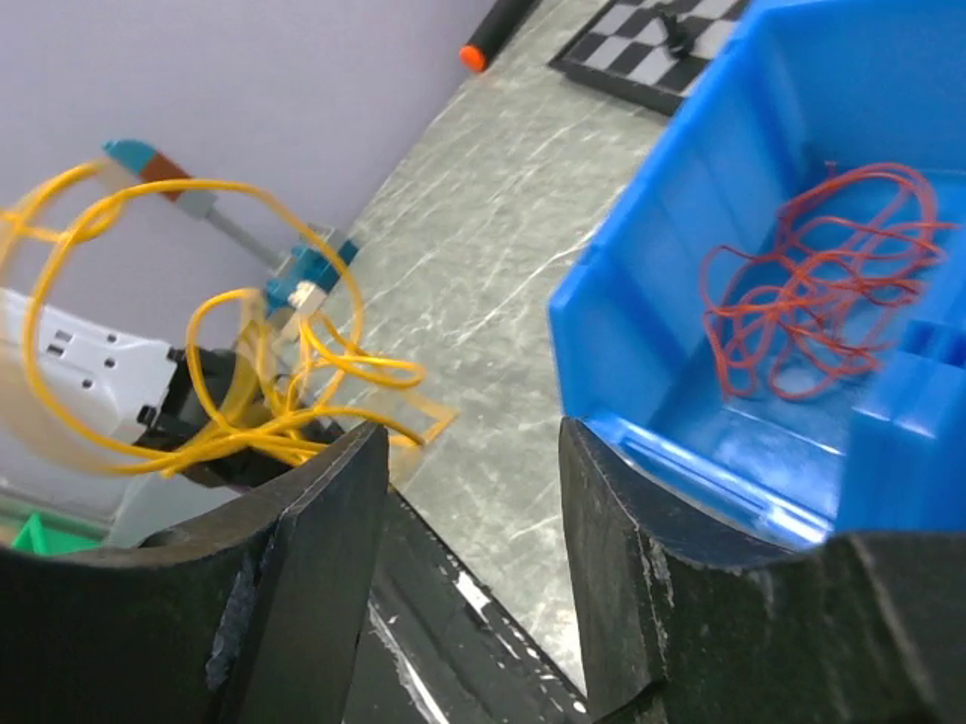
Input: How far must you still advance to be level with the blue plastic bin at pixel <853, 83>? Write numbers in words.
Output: twenty-two centimetres
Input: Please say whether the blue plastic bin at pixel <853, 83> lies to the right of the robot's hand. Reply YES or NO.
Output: YES
